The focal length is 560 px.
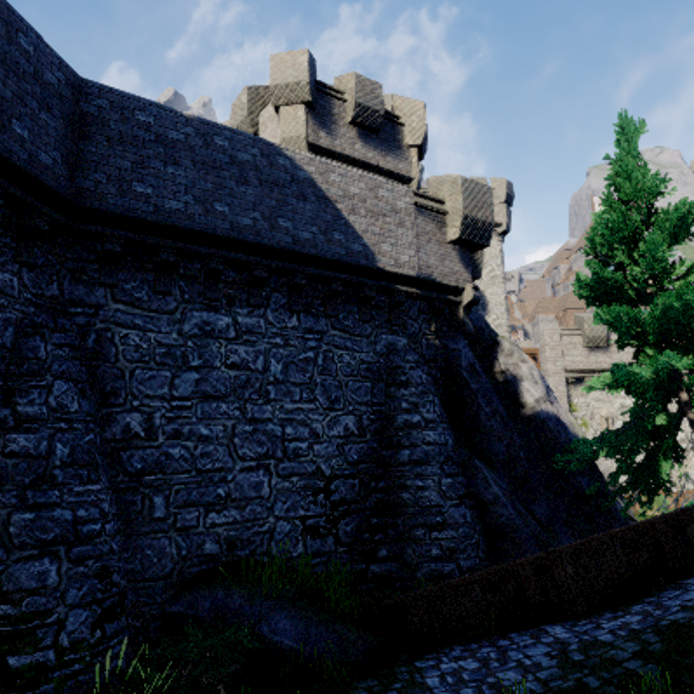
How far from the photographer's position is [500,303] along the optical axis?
40.0 meters

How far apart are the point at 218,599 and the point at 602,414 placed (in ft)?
93.7

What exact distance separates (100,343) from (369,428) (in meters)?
6.35

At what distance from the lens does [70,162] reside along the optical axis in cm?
1005

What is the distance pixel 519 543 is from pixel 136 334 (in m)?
9.61

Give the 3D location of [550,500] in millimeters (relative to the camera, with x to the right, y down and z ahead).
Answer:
(5448, 4090, 14629)

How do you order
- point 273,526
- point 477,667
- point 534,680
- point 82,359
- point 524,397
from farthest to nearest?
1. point 524,397
2. point 273,526
3. point 82,359
4. point 477,667
5. point 534,680

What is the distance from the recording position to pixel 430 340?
50.3 feet

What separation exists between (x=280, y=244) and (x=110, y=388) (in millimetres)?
4704

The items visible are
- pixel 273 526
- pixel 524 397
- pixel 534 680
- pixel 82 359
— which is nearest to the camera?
pixel 534 680

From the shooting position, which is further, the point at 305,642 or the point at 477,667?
the point at 305,642

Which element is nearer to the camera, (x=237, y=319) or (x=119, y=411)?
(x=119, y=411)

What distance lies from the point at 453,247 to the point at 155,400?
9.33 meters

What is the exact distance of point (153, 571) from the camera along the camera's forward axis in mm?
10108

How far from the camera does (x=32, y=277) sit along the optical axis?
9571 mm

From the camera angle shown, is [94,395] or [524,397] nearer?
[94,395]

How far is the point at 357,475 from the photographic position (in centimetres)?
1307

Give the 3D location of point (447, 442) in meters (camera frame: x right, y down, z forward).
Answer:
(2.49, 2.35, 13.55)

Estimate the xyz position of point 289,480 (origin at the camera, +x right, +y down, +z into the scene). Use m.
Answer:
(-1.23, 2.90, 12.02)

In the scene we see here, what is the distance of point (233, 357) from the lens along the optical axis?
38.8ft

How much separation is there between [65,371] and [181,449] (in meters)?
2.62

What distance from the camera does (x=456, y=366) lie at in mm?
15195

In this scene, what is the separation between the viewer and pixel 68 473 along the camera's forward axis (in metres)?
8.59
